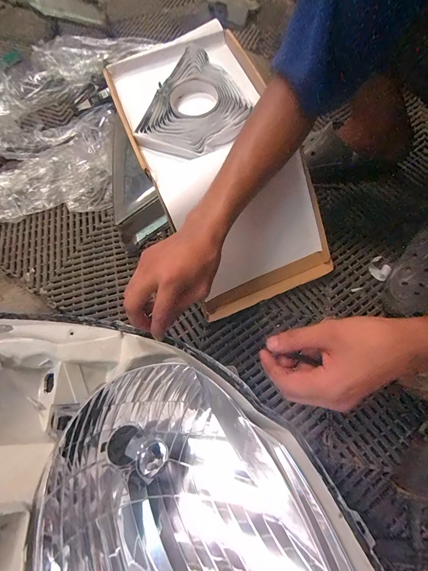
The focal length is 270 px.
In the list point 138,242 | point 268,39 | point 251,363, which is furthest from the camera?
point 268,39

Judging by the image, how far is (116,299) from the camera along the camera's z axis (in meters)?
0.47

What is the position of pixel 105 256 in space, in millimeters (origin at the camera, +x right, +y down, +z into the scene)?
(-200, -54, 505)

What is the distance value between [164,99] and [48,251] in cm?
34.4

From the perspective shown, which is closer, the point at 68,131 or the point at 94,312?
the point at 94,312

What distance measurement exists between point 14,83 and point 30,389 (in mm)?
818

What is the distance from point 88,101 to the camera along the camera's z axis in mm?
657

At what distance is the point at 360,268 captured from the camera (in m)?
0.49

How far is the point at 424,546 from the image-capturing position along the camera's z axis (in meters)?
0.32

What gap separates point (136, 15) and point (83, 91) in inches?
13.16

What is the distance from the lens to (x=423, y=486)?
0.33 m

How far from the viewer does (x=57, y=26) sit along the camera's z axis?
738 mm

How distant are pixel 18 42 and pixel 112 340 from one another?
994mm

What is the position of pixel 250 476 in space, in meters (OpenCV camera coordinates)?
(0.042, 0.221, 0.318)

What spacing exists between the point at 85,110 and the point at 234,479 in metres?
0.80

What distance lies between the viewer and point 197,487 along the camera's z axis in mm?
316

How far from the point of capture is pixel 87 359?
31.8 centimetres

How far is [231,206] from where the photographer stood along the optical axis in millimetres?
330

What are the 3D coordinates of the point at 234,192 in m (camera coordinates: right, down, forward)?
(0.025, -0.111, 0.330)

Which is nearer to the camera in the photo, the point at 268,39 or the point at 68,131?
the point at 68,131

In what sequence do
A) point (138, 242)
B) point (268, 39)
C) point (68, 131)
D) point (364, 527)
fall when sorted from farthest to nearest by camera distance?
point (268, 39), point (68, 131), point (138, 242), point (364, 527)

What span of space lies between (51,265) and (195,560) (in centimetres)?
48.3
